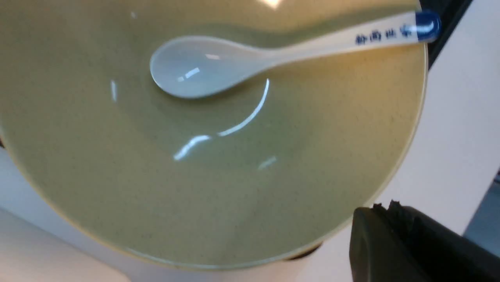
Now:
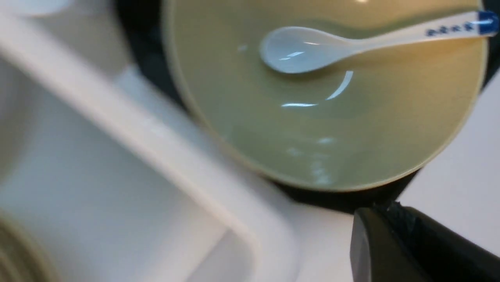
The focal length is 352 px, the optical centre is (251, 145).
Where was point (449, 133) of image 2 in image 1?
[394, 167]
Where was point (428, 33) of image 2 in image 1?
[358, 39]
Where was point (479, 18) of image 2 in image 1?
[416, 20]
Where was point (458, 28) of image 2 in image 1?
[394, 33]
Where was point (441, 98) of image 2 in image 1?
[380, 120]
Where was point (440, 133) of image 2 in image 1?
[383, 167]
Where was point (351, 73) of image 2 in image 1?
[268, 90]
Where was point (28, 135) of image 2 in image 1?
out of view
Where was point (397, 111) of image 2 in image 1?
[328, 137]
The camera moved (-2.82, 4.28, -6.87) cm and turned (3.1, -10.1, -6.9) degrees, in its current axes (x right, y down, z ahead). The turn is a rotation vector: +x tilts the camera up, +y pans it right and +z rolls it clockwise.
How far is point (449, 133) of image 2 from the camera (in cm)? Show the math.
Same point in image 1: (394, 167)
Lens distortion: small
Corrected for the turn = (394, 167) rotated by (-3.1, 10.1, 6.9) degrees = (468, 212)
Disparity in y = 212 − 133 = 79 px
Pixels from centre = 212 − 145 = 67 px
Depth = (focal length × move down − pixels from centre × move ahead) / disparity = (352 × 4.28 − 67 × (-6.87)) / 79 = (1506.56 − (-460.29)) / 79 = 1966.85 / 79 = 24.9 cm
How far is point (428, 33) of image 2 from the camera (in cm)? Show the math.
Same point in image 1: (358, 39)
Lens distortion: small
Corrected for the turn = (358, 39) rotated by (-3.1, 10.1, 6.9) degrees = (440, 70)
Disparity in y = 70 − 33 = 37 px
Pixels from centre = 70 − 145 = -75 px
Depth = (focal length × move down − pixels from centre × move ahead) / disparity = (352 × 4.28 − (-75) × (-6.87)) / 37 = (1506.56 − 515.25) / 37 = 991.31 / 37 = 26.8 cm
